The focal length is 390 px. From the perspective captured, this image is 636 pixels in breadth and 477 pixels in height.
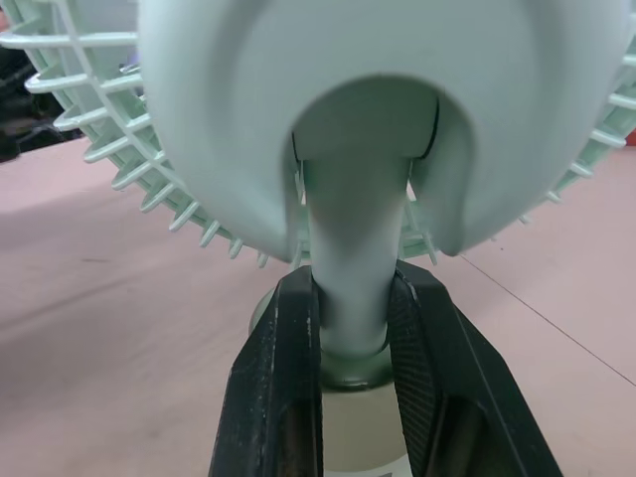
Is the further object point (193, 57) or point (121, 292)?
point (121, 292)

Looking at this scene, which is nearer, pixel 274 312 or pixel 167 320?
pixel 274 312

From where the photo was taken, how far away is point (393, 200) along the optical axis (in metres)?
0.07

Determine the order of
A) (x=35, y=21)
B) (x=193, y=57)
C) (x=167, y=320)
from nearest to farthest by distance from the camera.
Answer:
(x=193, y=57)
(x=35, y=21)
(x=167, y=320)

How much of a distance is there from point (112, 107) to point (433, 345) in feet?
0.25

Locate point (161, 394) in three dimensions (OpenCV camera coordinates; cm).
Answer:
(-8.7, 8.4, 21.7)

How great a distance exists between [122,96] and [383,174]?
0.06m

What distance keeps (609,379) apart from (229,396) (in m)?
0.23

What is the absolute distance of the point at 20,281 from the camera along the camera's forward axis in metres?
0.31

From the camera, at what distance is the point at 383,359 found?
3.76 inches

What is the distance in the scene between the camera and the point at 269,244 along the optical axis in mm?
62

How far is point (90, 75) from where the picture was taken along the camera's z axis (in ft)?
0.24

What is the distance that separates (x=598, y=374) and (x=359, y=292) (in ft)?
0.67

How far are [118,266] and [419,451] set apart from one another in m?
0.31

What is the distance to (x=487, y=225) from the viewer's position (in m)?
0.06

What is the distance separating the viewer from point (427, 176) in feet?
0.21

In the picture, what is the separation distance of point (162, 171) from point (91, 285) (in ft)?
0.84

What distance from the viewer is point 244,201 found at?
0.06 m

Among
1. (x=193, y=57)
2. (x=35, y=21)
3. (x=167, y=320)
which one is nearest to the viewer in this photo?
(x=193, y=57)

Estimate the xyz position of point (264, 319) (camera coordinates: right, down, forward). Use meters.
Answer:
(-0.009, 0.013, 0.070)

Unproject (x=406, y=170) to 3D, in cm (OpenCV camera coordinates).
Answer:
(1.6, -1.3, 6.7)

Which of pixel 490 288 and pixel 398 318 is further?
pixel 490 288

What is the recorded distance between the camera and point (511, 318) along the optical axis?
0.805 feet
